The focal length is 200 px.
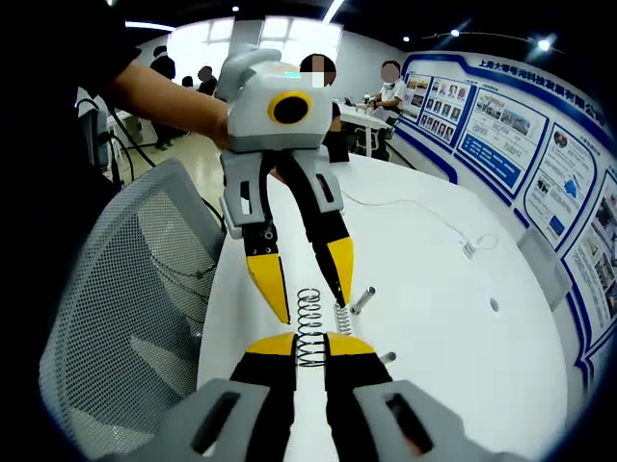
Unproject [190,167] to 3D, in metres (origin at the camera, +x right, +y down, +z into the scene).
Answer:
(-1.504, -0.882, 2.089)

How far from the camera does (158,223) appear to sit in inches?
8.71

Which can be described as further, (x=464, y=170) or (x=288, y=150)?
(x=464, y=170)

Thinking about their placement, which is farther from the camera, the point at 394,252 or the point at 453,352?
the point at 394,252

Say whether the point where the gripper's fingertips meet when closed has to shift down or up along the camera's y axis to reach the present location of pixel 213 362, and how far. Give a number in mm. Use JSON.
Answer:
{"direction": "down", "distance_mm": 86}

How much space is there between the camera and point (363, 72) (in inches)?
126.67

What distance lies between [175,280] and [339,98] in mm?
4079

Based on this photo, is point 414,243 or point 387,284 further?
point 414,243

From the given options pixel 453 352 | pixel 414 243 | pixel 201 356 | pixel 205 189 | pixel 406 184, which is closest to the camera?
pixel 201 356

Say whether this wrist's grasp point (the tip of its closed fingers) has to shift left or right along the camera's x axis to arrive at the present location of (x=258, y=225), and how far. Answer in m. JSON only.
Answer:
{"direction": "left", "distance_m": 0.041}

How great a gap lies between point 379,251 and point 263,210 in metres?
0.298

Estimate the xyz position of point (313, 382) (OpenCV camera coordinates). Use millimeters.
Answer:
(2, 171, 199)

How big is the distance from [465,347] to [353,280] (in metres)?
0.255

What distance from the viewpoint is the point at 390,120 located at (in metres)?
2.179

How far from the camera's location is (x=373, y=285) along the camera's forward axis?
32.3cm

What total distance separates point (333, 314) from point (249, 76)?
0.935 feet

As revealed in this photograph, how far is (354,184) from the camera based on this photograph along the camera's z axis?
22.52 inches

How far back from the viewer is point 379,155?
2505 millimetres

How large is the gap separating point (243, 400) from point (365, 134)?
238.8cm

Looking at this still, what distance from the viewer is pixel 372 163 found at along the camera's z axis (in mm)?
753

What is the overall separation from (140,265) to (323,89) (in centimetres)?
27.2

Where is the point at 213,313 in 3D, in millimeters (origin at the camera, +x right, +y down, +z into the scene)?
(-132, 100, 238)

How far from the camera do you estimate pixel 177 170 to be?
0.774 feet

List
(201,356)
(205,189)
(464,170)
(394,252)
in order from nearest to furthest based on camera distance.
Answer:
(201,356)
(394,252)
(205,189)
(464,170)

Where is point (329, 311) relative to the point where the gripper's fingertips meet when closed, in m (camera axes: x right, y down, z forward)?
(0.020, 0.041, 0.150)

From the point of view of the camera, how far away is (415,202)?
0.577 metres

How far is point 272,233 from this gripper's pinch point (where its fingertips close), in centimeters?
7.4
